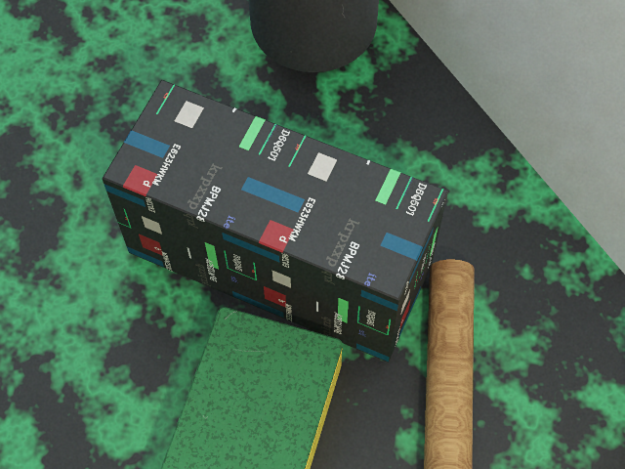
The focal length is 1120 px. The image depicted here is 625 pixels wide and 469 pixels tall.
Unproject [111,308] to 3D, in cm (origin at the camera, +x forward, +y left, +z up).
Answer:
(63.7, 11.4, -4.2)

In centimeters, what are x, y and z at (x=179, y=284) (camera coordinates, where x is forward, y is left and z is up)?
(64.3, 7.6, -2.9)

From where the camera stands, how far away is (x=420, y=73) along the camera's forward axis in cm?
70.4

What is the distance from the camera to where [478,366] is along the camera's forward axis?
24.45 inches

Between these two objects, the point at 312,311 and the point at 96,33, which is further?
the point at 96,33

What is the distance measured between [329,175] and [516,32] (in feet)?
0.441

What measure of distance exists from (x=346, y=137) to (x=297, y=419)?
19.3cm

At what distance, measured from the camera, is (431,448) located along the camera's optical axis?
1.903 ft

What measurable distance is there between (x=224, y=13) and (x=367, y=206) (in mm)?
225

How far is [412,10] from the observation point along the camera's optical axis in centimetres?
70.6

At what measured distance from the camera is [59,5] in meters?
0.728

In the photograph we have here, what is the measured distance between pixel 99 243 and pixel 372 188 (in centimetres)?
18.1

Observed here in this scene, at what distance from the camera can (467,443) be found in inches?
22.85

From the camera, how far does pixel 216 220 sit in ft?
1.830

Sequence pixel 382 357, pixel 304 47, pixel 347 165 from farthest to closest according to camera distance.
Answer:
pixel 304 47
pixel 382 357
pixel 347 165

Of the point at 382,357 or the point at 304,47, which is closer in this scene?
the point at 382,357

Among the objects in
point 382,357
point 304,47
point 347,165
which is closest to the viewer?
point 347,165

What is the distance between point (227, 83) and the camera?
2.302 feet

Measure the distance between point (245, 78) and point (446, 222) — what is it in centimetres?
15.7

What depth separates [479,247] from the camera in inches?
25.68

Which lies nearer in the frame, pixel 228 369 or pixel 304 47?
pixel 228 369

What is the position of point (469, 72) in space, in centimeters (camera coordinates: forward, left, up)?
(68.3, -9.5, 9.8)

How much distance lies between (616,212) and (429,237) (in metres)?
0.120
